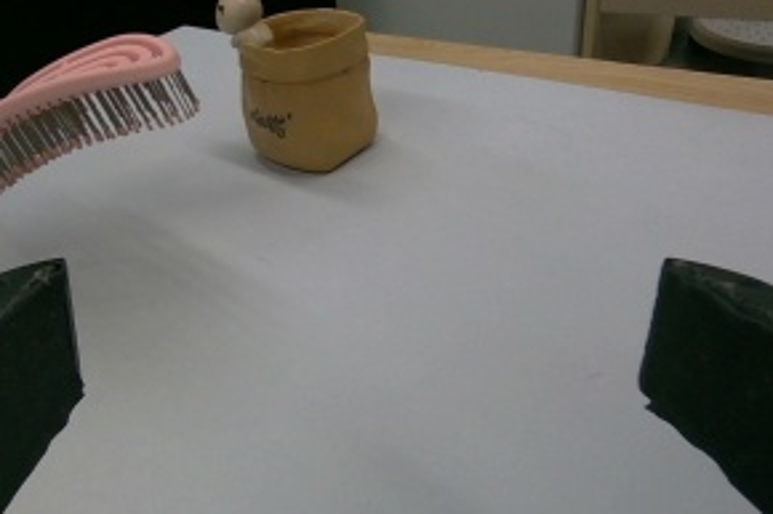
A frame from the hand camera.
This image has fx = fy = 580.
[request] Which would the camera see as farther away: the pink hairbrush near x=113, y=91 or the tan cup near x=307, y=94?
[reply] tan cup
[request] How wide is the tan cup near x=307, y=94 from the gripper's point of view, in mm? Just the number.
[reply] 73
